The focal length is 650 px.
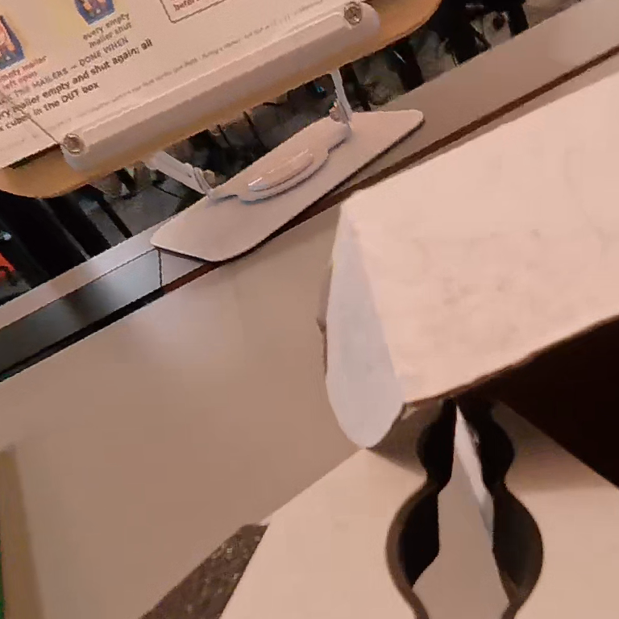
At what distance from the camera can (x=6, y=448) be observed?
0.442 metres

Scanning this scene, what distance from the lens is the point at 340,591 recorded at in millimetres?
80

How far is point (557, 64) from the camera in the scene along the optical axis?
0.564 m

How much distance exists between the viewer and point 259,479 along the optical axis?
292 mm

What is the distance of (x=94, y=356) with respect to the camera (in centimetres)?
49.8

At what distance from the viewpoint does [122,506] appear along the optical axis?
0.327 metres

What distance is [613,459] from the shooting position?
138mm
